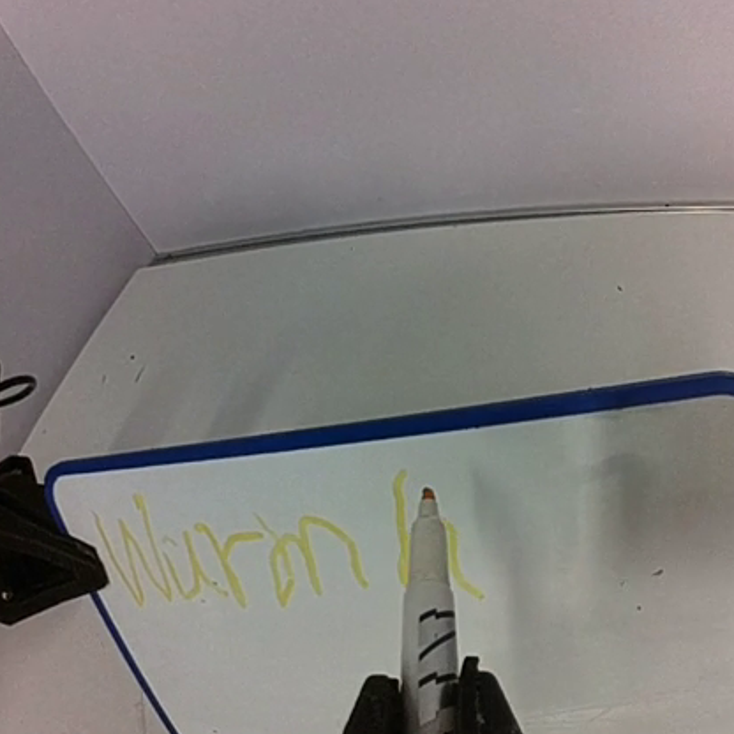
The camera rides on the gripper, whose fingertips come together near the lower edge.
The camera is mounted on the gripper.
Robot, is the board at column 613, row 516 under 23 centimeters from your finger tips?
Yes
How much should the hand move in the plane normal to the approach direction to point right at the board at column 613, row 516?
5.5 centimeters to the right, 2.6 centimeters down
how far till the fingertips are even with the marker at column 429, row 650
Approx. 0.6 centimeters
